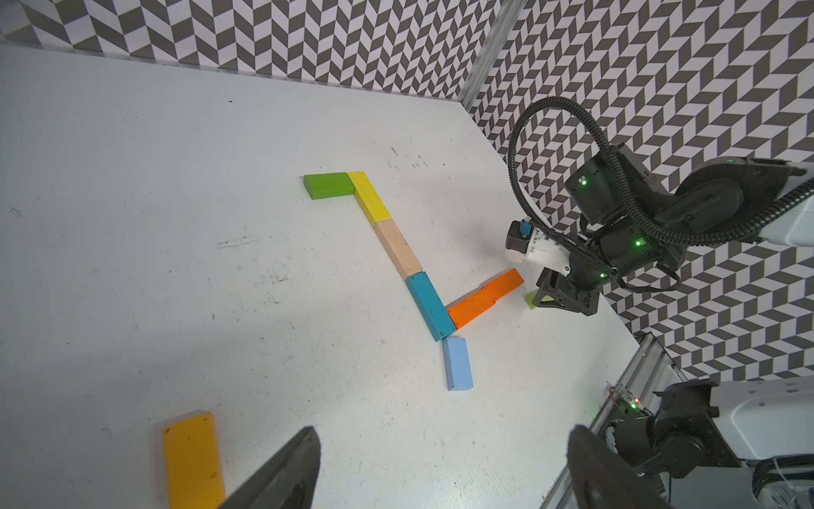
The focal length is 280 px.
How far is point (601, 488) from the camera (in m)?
0.072
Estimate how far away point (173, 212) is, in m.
0.301
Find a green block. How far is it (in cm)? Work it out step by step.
Position in the image: (323, 184)
Endpoints: (306, 187), (352, 183)
Size in pixels = sqrt((352 - 306)^2 + (187 - 183)^2) = 46 px
Real size: about 6.5 cm
Distance from the camera = focal length * real size / size in pixels = 280 * 6.5 / 46 = 39.6 cm
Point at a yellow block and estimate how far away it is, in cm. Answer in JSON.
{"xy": [190, 439], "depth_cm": 21.7}
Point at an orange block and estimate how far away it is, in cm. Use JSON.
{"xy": [467, 310], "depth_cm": 41.2}
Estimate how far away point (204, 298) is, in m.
0.276
